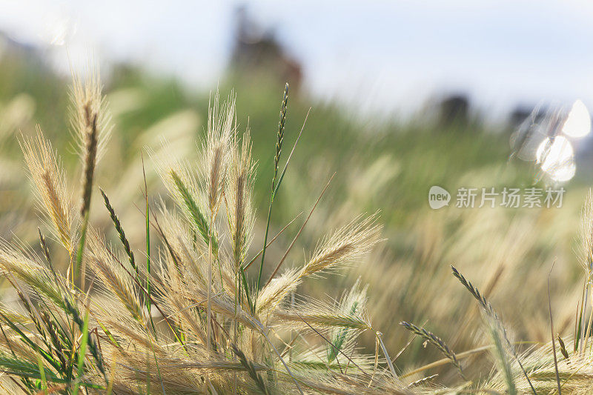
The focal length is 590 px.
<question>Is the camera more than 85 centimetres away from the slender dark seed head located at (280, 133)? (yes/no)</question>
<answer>No</answer>
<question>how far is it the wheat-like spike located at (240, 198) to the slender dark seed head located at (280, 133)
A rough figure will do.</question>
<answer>5 centimetres</answer>
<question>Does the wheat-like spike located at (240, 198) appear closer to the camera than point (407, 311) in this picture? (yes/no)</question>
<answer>Yes</answer>
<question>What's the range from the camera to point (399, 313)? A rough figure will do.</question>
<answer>51 centimetres</answer>
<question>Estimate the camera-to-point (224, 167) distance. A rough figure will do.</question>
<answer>36 centimetres</answer>
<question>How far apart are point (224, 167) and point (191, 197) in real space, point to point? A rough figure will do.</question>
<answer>3 centimetres</answer>
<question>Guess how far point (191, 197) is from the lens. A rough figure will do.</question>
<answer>38 centimetres</answer>
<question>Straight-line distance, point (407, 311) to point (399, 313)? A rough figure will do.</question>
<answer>1 centimetre</answer>
